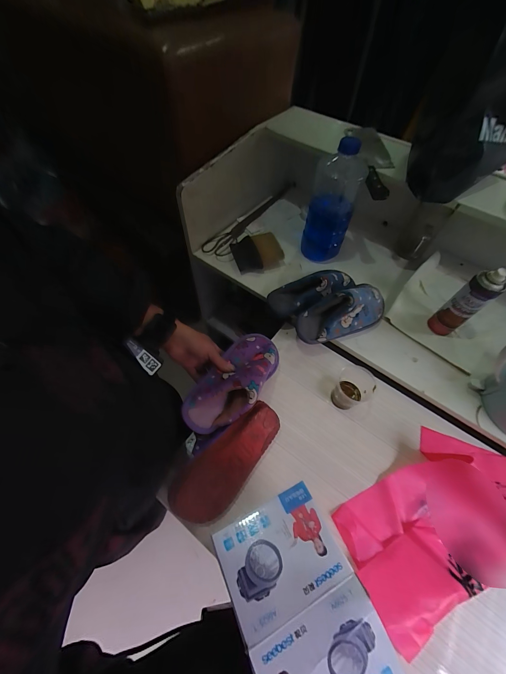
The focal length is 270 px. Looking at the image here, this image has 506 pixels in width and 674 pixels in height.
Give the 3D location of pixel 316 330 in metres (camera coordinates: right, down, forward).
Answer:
(0.130, -0.013, 0.544)

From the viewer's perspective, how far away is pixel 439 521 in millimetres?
423

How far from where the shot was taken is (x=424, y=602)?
0.361 metres

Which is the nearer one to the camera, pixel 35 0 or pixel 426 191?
pixel 426 191

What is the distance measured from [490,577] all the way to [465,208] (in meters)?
0.647

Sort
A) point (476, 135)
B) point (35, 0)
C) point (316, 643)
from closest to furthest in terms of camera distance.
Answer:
point (316, 643)
point (476, 135)
point (35, 0)

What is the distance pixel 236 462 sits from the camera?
0.427 meters

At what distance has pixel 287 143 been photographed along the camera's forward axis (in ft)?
2.152

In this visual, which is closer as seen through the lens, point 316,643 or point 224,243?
point 316,643

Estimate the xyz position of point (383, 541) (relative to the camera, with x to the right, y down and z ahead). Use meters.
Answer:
(0.202, 0.317, 0.412)

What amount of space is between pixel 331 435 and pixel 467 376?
30.5 centimetres

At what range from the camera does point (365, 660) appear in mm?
234

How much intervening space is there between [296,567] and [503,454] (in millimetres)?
464

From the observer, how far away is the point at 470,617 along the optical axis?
15.16 inches

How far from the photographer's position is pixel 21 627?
14.2 cm

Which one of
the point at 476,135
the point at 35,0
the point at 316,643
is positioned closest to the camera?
the point at 316,643

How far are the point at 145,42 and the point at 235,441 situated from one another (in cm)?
81.1

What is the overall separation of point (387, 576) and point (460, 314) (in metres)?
0.466

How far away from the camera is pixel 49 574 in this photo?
0.155 meters

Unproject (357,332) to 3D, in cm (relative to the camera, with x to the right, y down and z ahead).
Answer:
(22.3, -1.0, 56.6)

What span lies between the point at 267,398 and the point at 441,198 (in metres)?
0.522

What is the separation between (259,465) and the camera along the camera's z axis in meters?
0.468

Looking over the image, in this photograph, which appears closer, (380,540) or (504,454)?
(380,540)
